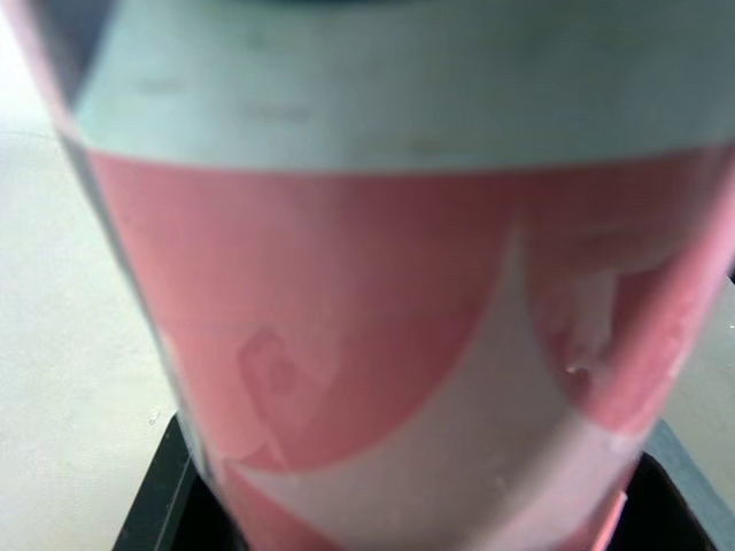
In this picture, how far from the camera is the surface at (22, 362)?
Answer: about 12.0 centimeters
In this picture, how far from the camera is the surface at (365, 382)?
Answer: about 9.1 centimeters
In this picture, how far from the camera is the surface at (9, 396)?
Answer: about 11.4 centimeters
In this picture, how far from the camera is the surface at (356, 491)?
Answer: about 7.7 centimeters
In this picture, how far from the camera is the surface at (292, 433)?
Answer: about 7.4 centimeters
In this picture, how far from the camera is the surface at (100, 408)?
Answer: about 11.4 centimeters
